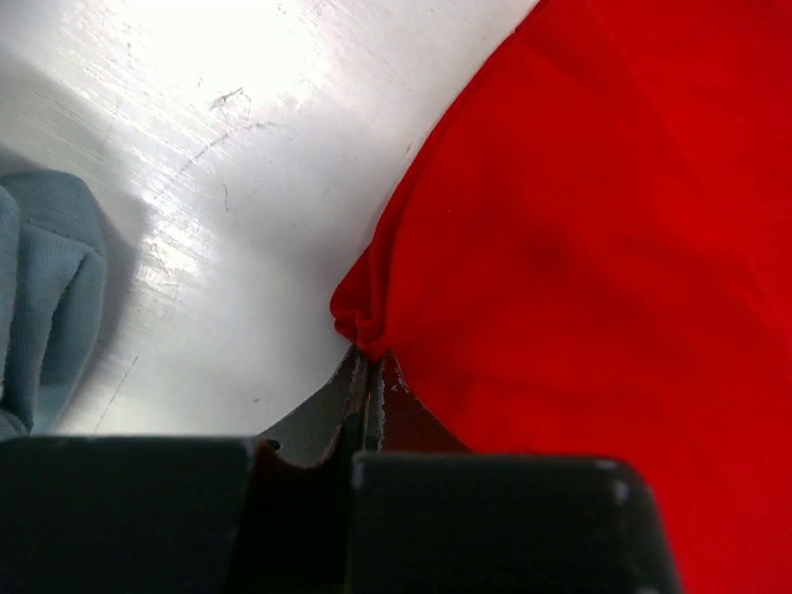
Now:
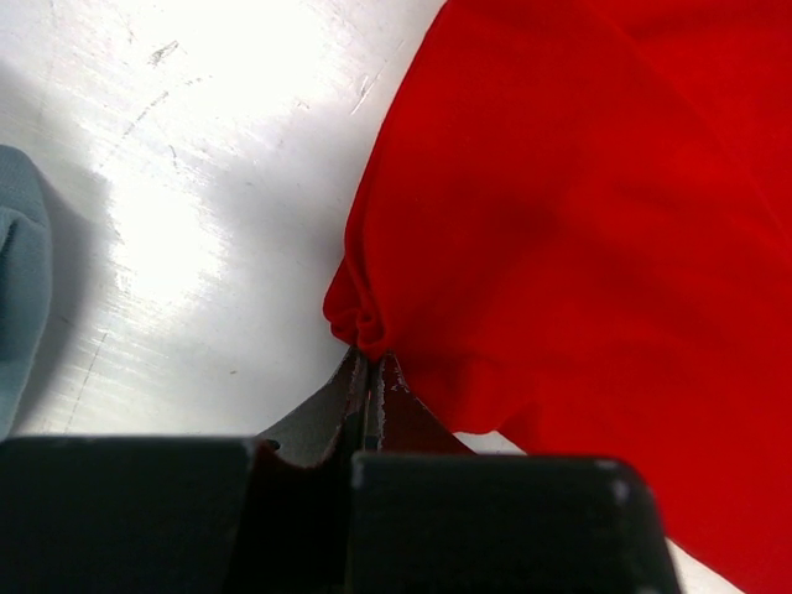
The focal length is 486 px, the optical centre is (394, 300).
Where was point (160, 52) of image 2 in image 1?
[225, 97]
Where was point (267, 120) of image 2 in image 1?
[317, 168]
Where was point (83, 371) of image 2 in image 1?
[110, 391]
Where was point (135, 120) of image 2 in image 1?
[193, 158]
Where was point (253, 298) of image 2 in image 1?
[283, 332]
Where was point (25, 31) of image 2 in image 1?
[101, 69]
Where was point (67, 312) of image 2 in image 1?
[102, 333]
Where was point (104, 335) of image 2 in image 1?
[136, 358]
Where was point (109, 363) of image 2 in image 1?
[137, 385]
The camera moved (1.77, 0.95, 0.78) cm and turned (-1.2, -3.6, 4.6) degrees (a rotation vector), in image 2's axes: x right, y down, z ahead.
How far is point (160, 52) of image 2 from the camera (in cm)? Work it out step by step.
Match in image 1: (225, 97)
Lens distortion: small
Corrected for the turn = (225, 97) rotated by (1.2, 3.6, -4.6) degrees = (241, 102)
Shift in x = 241 − 160 = 81 px
Pixels from centre = 241 − 394 = -153 px
Depth = (focal length × move right − pixels from centre × move ahead) / shift = (486 × 1.77 − (-153) × 0.78) / 81 = (860.22 − (-119.34)) / 81 = 979.56 / 81 = 12.1 cm
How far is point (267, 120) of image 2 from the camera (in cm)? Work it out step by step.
Match in image 1: (317, 168)
Lens distortion: small
Corrected for the turn = (317, 168) rotated by (1.2, 3.6, -4.6) degrees = (337, 164)
Shift in x = 337 − 267 = 70 px
Pixels from centre = 337 − 394 = -57 px
Depth = (focal length × move right − pixels from centre × move ahead) / shift = (486 × 1.77 − (-57) × 0.78) / 70 = (860.22 − (-44.46)) / 70 = 904.68 / 70 = 12.9 cm
